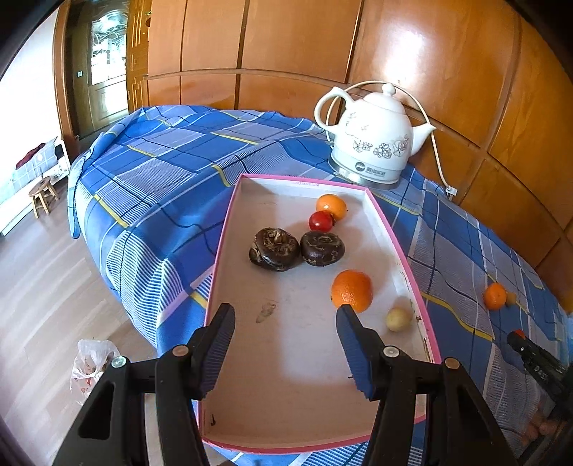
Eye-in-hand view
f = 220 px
A string stretched from the large orange at column 352, row 291 to the red fruit at column 321, row 220 would measure 10.3 centimeters.
Of the tray at column 222, row 258 and point column 444, row 191, the one farther from the camera is point column 444, row 191.
The estimated depth of the large orange at column 352, row 291 from the camera is 17.0 centimeters.
The range from the camera to the pale small fruit at column 398, row 319 is 17.2 centimeters.
